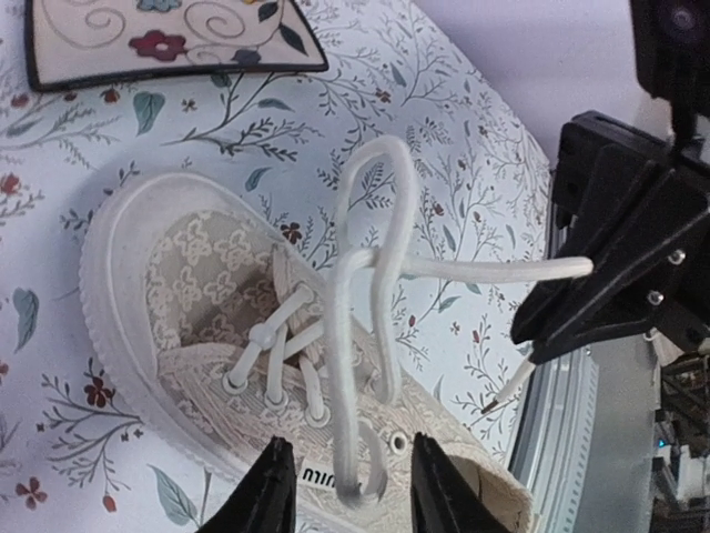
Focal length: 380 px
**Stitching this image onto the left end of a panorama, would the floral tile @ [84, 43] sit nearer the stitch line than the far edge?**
no

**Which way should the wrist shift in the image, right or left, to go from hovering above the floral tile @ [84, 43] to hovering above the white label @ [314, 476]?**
right

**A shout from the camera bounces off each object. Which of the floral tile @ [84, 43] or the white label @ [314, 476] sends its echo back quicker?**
the white label

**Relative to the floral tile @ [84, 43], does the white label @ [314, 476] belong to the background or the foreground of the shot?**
the foreground

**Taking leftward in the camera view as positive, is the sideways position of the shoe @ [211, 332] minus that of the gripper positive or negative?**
positive

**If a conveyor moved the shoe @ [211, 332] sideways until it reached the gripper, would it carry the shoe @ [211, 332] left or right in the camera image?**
right

